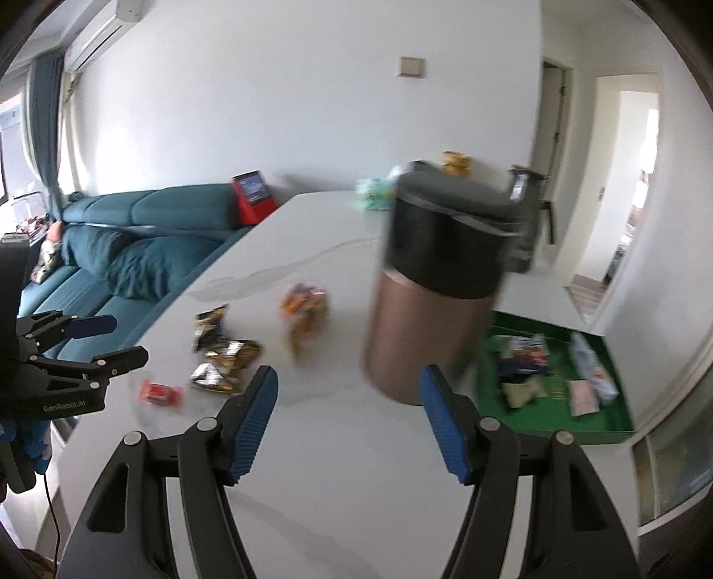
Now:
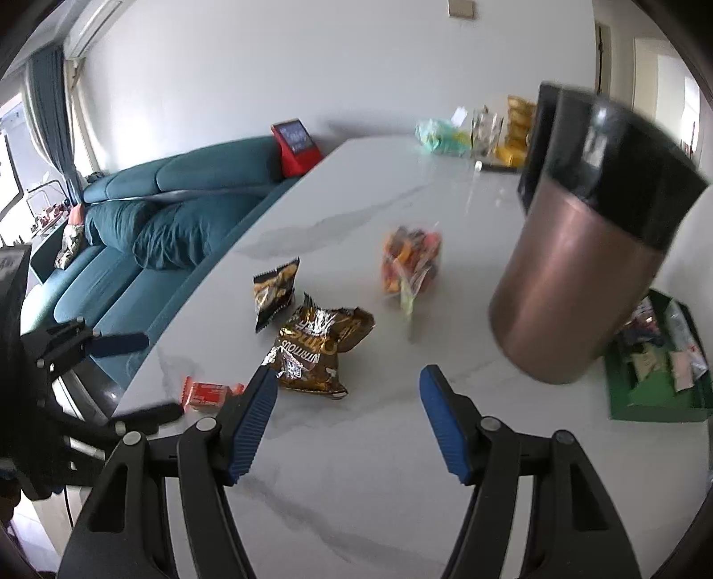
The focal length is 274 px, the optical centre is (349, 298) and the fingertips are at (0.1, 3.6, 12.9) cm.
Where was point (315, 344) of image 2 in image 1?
[227, 362]
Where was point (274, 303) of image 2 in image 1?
[206, 334]
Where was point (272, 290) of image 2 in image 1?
[207, 325]
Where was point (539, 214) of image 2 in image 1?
[382, 282]
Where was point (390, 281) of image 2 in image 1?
[284, 323]
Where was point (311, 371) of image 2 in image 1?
[224, 379]
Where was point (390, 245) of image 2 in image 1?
[285, 297]
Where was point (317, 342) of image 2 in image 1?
[229, 361]
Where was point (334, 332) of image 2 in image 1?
[239, 354]
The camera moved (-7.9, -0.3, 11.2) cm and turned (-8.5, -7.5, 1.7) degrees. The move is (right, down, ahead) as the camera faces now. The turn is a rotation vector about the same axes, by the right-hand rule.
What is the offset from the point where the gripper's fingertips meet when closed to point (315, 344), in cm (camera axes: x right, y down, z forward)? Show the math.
In image 1: (227, 362)
Lens distortion: too large to triangulate
Depth ≈ 22.0 cm
Right of the camera = (x - centre x) * depth / focal length = (315 - 349) * 22.0 / 274 = -2.7 cm
Down from the camera = (y - centre y) * depth / focal length = (344 - 298) * 22.0 / 274 = 3.7 cm
From the fingertips = (right, down, depth) - fingertips = (-2.7, 3.7, 22.0) - (0.1, 3.6, 12.9) = (-2.8, 0.1, 9.1) cm
Between the fingers? no
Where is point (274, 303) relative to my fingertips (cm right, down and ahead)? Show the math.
In image 1: (206, 334)
Lens distortion: too large to triangulate
Depth ≈ 25.1 cm
Right of the camera ≈ -7.1 cm
Down from the camera ≈ 0.5 cm
From the fingertips = (right, down, depth) - fingertips = (-7.1, 0.5, 25.1) - (0.1, 3.6, 12.9) = (-7.2, -3.1, 12.2) cm
Between the fingers? no
